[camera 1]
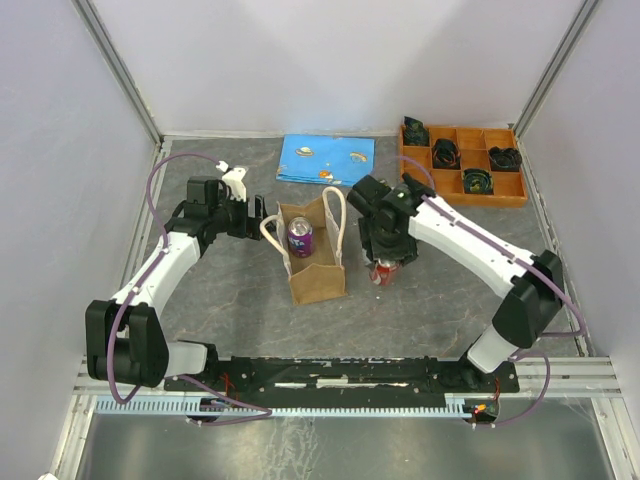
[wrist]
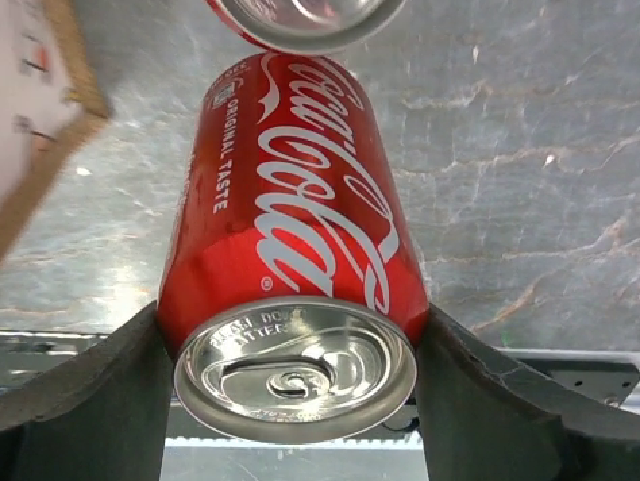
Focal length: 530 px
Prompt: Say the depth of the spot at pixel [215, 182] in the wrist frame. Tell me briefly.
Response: 128mm or so.

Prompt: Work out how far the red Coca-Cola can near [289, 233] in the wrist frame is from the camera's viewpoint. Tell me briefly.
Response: It's 110mm away.

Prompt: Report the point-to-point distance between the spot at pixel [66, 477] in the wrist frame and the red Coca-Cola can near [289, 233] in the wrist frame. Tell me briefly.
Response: My estimate is 60mm.

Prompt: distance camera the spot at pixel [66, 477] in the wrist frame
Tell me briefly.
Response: 71mm from the camera.

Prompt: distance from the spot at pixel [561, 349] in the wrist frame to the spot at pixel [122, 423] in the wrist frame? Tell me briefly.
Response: Somewhere around 374mm.

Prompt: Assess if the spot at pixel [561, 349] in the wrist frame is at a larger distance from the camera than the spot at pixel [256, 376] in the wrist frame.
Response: Yes

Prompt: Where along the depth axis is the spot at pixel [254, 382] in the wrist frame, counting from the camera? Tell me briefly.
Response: Maybe 115mm.

